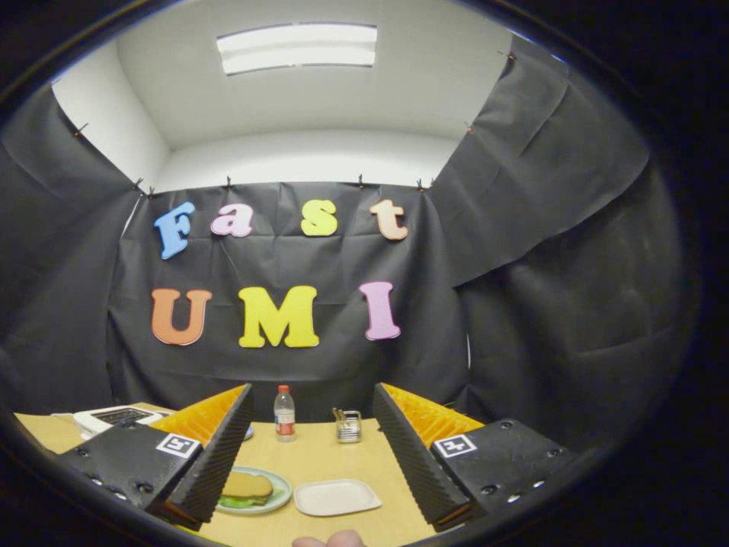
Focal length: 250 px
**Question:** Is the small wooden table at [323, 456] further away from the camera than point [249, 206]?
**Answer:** no

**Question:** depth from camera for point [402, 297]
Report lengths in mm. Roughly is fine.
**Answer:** 1169 mm

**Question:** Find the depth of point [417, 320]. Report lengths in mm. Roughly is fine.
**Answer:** 1143 mm

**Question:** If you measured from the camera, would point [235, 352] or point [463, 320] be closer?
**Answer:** point [235, 352]

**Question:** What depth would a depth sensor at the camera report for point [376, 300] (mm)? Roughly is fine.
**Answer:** 1149 mm

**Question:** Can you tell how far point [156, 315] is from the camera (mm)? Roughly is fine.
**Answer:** 841 mm

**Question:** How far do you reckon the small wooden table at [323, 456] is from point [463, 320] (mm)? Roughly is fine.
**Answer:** 935 mm

